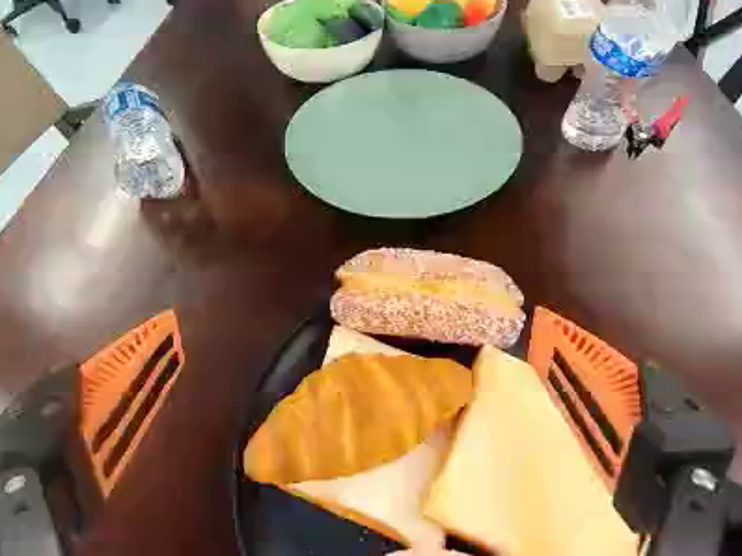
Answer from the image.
Would you say the bun at (x=429, y=297) is wider than 0.02 m? Yes or no? Answer: yes
What's the as-the-crow-flies distance from the green plate at (x=403, y=144) to the croissant at (x=360, y=418) in m? Answer: 0.316 m
In the real world, how long is the bun at (x=429, y=297) in m? Answer: 0.131 m
The croissant at (x=360, y=418) or the green plate at (x=403, y=144), farther from camera? Answer: the green plate
What distance separates the bun at (x=429, y=297) from the camera in m? Answer: 0.292 m
